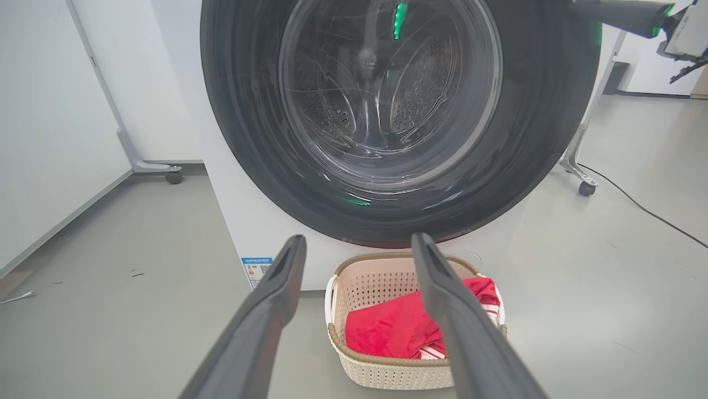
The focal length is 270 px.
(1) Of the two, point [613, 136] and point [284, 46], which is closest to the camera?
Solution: Point [284, 46] is in front.
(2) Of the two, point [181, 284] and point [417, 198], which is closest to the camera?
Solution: Point [417, 198] is in front.
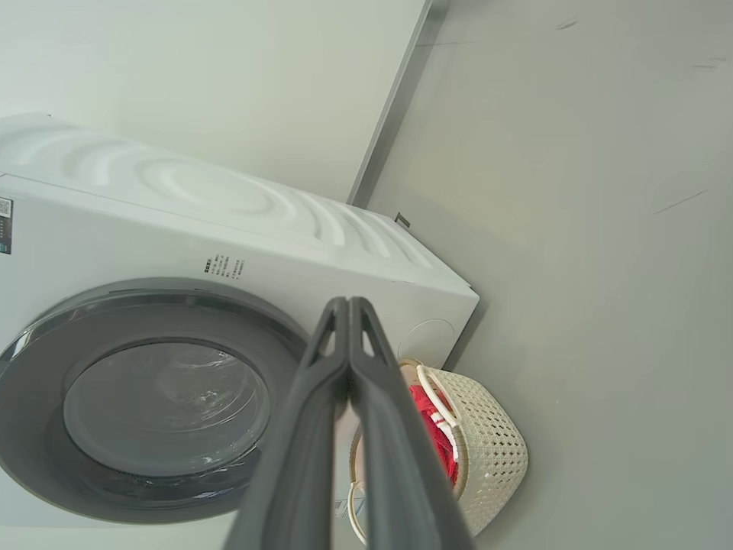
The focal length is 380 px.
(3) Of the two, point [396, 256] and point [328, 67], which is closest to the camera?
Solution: Point [396, 256] is in front.
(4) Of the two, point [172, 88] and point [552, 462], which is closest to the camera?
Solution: Point [552, 462] is in front.
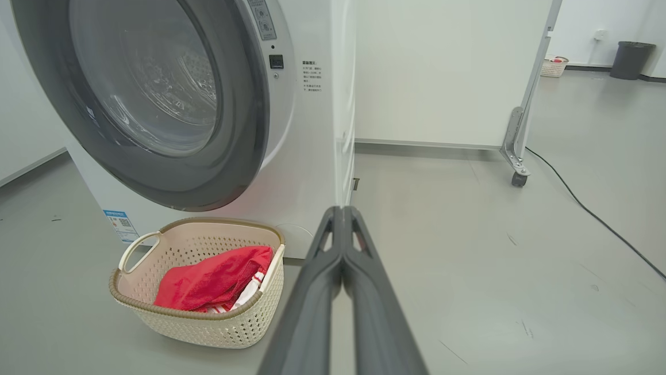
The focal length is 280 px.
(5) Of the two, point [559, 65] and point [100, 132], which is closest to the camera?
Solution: Point [100, 132] is in front.
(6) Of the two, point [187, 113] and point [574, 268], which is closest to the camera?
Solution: Point [187, 113] is in front.
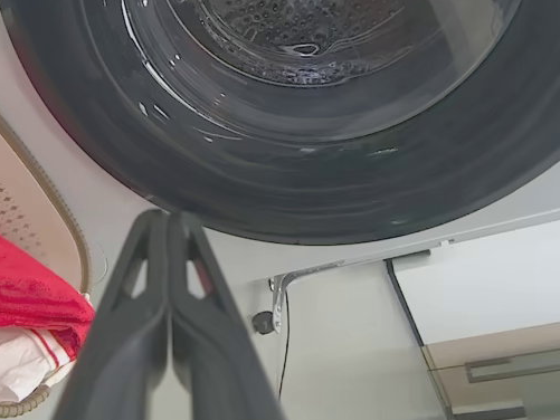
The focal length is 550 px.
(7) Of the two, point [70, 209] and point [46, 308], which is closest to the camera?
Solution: Point [46, 308] is in front.
